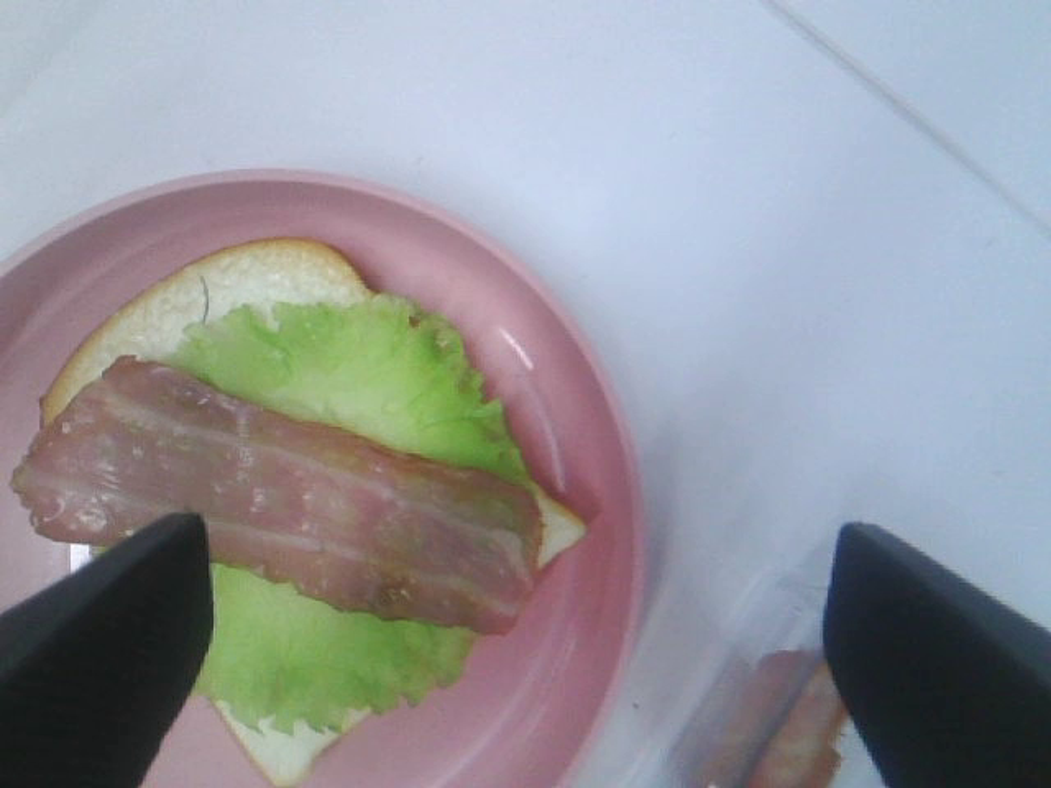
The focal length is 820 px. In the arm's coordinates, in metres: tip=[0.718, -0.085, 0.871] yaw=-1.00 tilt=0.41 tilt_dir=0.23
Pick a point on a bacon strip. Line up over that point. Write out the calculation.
Bacon strip: at (391, 534)
Where the gripper would land: (460, 485)
Error right in the picture ≈ -0.019 m
Error up in the picture ≈ -0.013 m
Picture right, in the arm's axes = (cos(yaw), sin(yaw)) = (cos(-1.00), sin(-1.00)) = (0.540, -0.841)
Picture up, in the arm's axes = (-sin(yaw), cos(yaw)) = (0.841, 0.540)
Move = error right × picture right + error up × picture up = -0.019 × (0.540, -0.841) + (-0.013) × (0.841, 0.540) = (-0.021, 0.009) m
New position = tip + move = (0.718, -0.085) + (-0.021, 0.009) = (0.697, -0.076) m
Length of the move = √((-0.021)² + 0.009²) = 0.023 m
Lined up already (within 0.02 m)? 0.023 ≥ 0.02, so no
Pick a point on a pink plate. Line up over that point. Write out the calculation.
Pink plate: at (516, 723)
Where the gripper would land: (460, 485)
Error right in the picture ≈ 0.019 m
Error up in the picture ≈ -0.073 m
Picture right, in the arm's axes = (cos(yaw), sin(yaw)) = (cos(-1.00), sin(-1.00)) = (0.540, -0.841)
Picture up, in the arm's axes = (-sin(yaw), cos(yaw)) = (0.841, 0.540)
Move = error right × picture right + error up × picture up = 0.019 × (0.540, -0.841) + (-0.073) × (0.841, 0.540) = (-0.051, -0.055) m
New position = tip + move = (0.718, -0.085) + (-0.051, -0.055) = (0.667, -0.140) m
Length of the move = √((-0.051)² + (-0.055)²) = 0.075 m
Lined up already (within 0.02 m)? 0.075 ≥ 0.02, so no
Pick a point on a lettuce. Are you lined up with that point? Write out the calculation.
Lettuce: at (378, 368)
Where the gripper would land: (460, 485)
Error right in the picture ≈ -0.023 m
Error up in the picture ≈ 0.031 m
Picture right, in the arm's axes = (cos(yaw), sin(yaw)) = (cos(-1.00), sin(-1.00)) = (0.540, -0.841)
Picture up, in the arm's axes = (-sin(yaw), cos(yaw)) = (0.841, 0.540)
Move = error right × picture right + error up × picture up = -0.023 × (0.540, -0.841) + 0.031 × (0.841, 0.540) = (0.014, 0.036) m
New position = tip + move = (0.718, -0.085) + (0.014, 0.036) = (0.732, -0.049) m
Length of the move = √(0.014² + 0.036²) = 0.039 m
Lined up (within 0.02 m)? 0.039 ≥ 0.02, so no
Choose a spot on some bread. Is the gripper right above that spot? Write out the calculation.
Bread: at (268, 271)
Where the gripper would land: (460, 485)
Error right in the picture ≈ -0.053 m
Error up in the picture ≈ 0.059 m
Picture right, in the arm's axes = (cos(yaw), sin(yaw)) = (cos(-1.00), sin(-1.00)) = (0.540, -0.841)
Picture up, in the arm's axes = (-sin(yaw), cos(yaw)) = (0.841, 0.540)
Move = error right × picture right + error up × picture up = -0.053 × (0.540, -0.841) + 0.059 × (0.841, 0.540) = (0.021, 0.076) m
New position = tip + move = (0.718, -0.085) + (0.021, 0.076) = (0.739, -0.009) m
Length of the move = √(0.021² + 0.076²) = 0.079 m
Lined up (within 0.02 m)? 0.079 ≥ 0.02, so no
